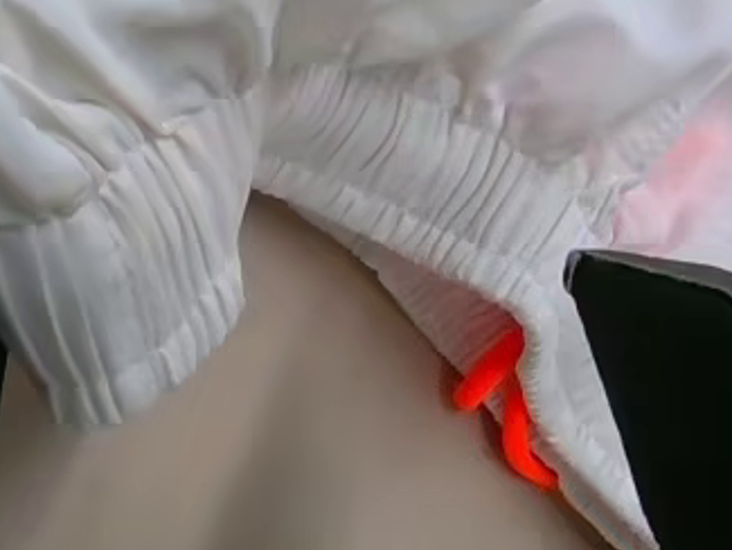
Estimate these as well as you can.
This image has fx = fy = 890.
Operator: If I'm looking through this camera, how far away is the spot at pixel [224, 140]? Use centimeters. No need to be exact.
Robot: 10 centimeters.
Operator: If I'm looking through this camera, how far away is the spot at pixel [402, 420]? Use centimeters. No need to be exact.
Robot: 17 centimeters.
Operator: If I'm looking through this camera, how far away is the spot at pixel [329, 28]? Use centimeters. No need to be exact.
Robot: 10 centimeters.
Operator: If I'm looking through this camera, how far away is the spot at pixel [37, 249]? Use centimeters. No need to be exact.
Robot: 8 centimeters.
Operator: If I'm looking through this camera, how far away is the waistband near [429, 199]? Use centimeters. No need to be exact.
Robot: 14 centimeters.
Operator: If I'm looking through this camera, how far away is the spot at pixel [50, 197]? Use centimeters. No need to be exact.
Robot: 7 centimeters.
